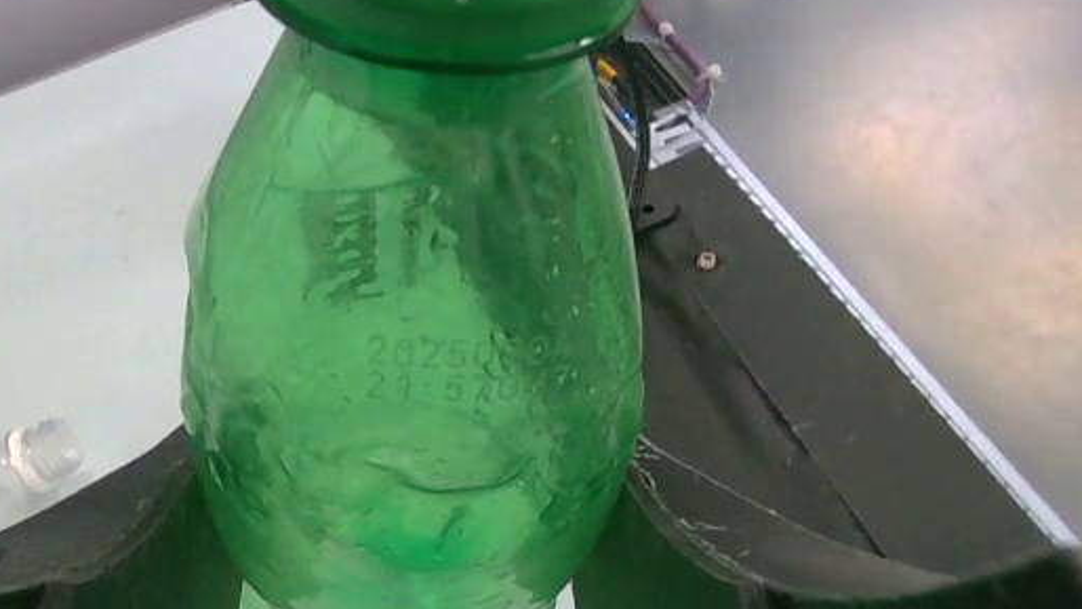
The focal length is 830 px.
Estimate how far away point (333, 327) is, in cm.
8.2
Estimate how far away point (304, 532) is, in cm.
9.4
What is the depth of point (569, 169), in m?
0.08
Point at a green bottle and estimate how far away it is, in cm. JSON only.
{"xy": [411, 401], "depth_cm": 8.3}
